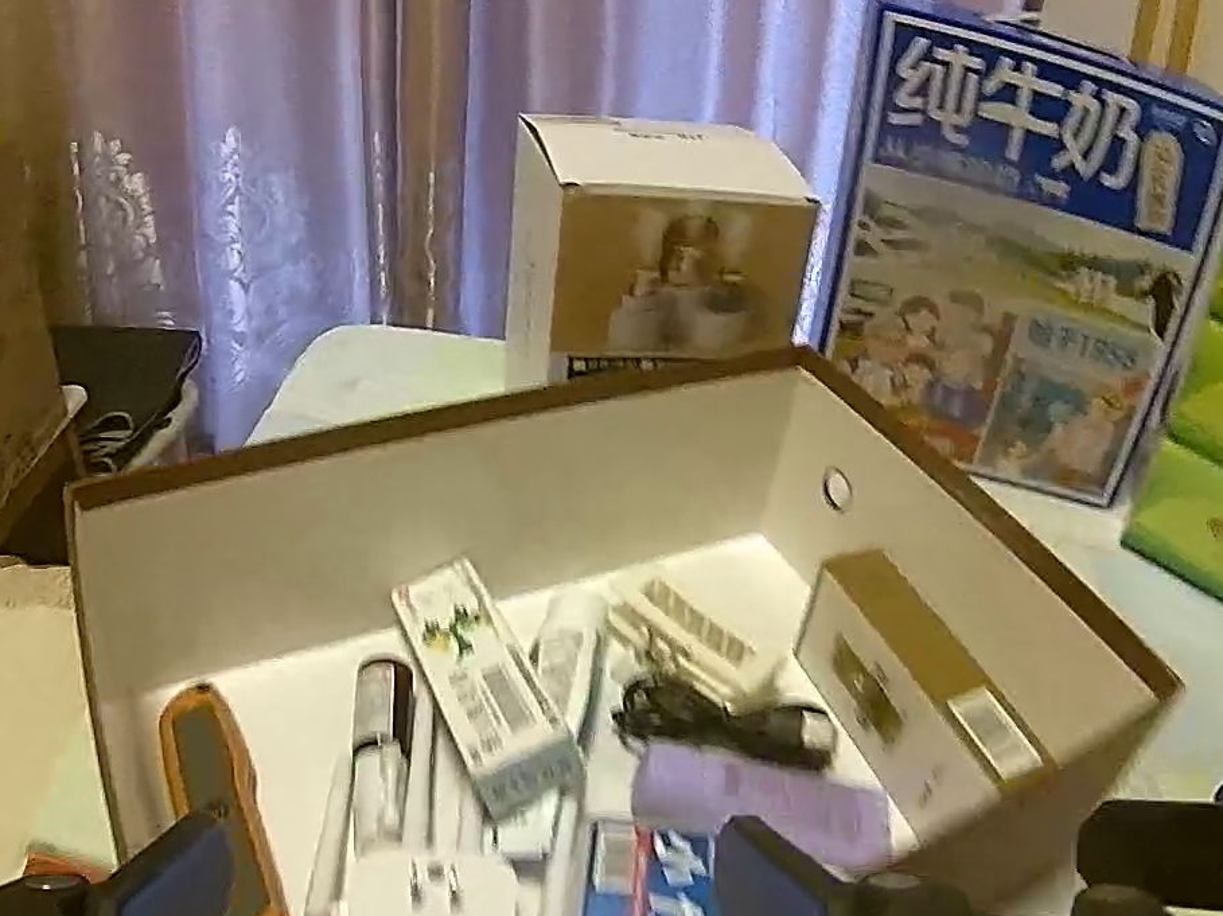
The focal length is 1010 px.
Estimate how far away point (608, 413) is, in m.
0.43
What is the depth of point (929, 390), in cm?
56.0
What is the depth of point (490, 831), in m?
0.37
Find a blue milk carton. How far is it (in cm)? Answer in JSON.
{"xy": [1032, 233], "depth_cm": 47.6}
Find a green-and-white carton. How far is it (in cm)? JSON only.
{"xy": [487, 690], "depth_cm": 38.1}
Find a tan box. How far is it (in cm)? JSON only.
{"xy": [918, 677], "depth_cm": 37.0}
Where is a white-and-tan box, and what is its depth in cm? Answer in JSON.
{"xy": [655, 260], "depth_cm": 45.7}
